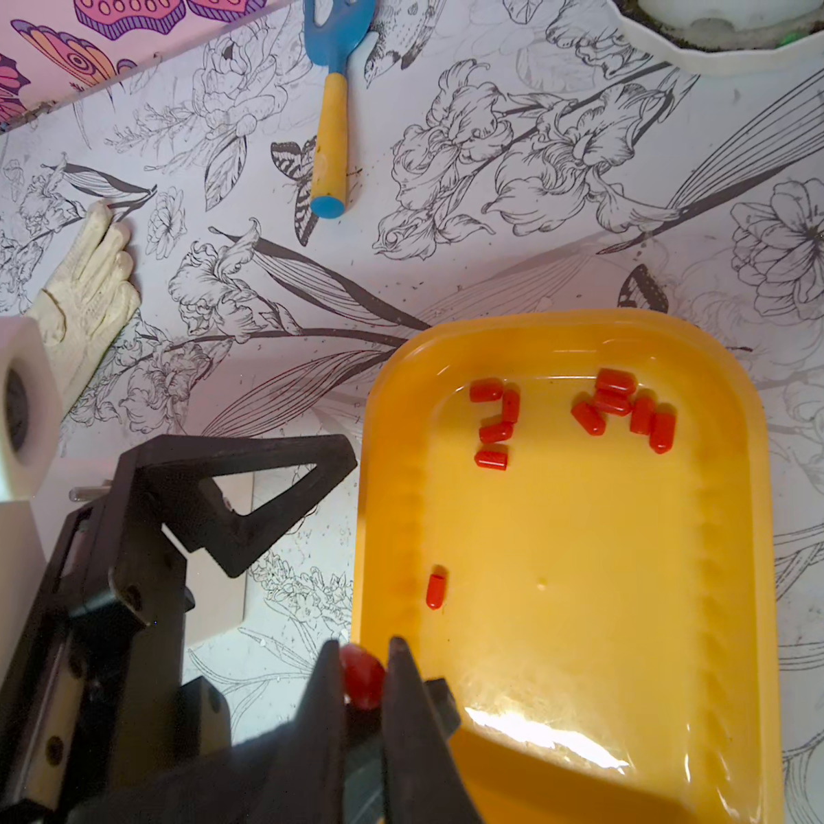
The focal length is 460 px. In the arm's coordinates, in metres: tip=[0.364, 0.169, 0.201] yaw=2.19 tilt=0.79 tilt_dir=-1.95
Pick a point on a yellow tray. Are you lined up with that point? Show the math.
Yellow tray: pixel (599, 639)
Where the gripper would land if it went straight down: (524, 559)
Gap right in the picture ≈ 0.034 m
Gap up in the picture ≈ -0.035 m
Picture right, in the arm's axes = (cos(yaw), sin(yaw)) = (cos(2.19), sin(2.19)) = (-0.580, 0.814)
Picture up, in the arm's axes = (-sin(yaw), cos(yaw)) = (-0.814, -0.580)
Move = gap right × picture right + gap up × picture up = 0.034 × (-0.580, 0.814) + (-0.035) × (-0.814, -0.580) = (0.009, 0.048) m
Goal = tip + move = (0.364, 0.169) + (0.009, 0.048) = (0.373, 0.217) m
Length of the move = √(0.009² + 0.048²) = 0.049 m
Lined up (within 0.02 m)? 0.049 ≥ 0.02, so no
